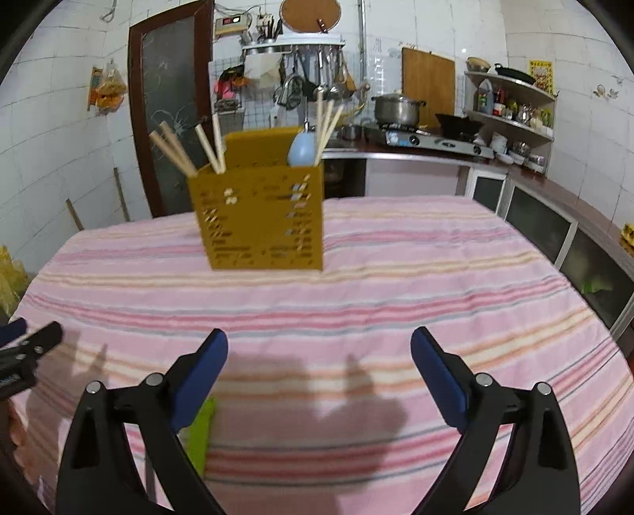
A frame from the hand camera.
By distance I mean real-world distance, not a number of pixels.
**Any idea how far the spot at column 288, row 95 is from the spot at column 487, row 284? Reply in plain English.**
distance from the spot at column 288, row 95 to the spot at column 487, row 284 is roughly 131.5 cm

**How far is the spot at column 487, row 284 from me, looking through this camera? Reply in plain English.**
The estimated depth of the spot at column 487, row 284 from the camera is 25.2 cm.

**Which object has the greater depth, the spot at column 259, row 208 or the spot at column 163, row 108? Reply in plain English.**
Given the spot at column 259, row 208 and the spot at column 163, row 108, the farther one from the lens is the spot at column 163, row 108.

